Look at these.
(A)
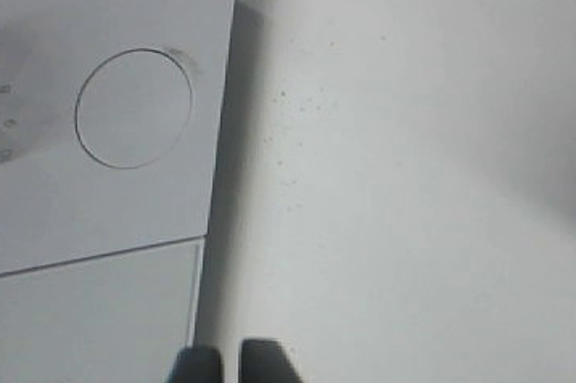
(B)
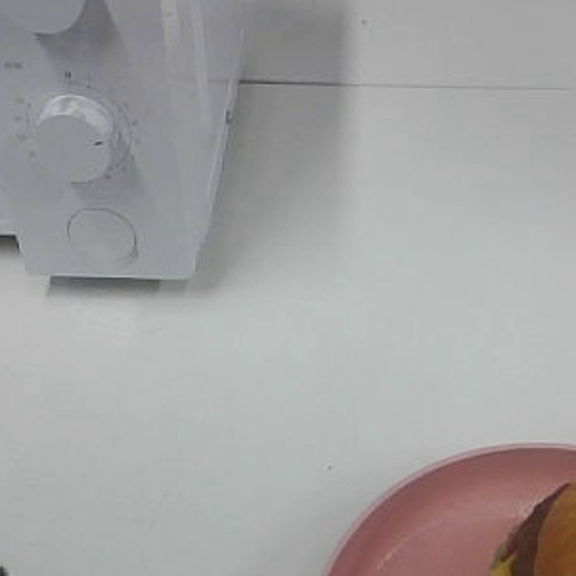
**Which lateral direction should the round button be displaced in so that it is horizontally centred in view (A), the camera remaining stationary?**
Right.

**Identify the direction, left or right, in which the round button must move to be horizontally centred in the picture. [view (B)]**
Right.

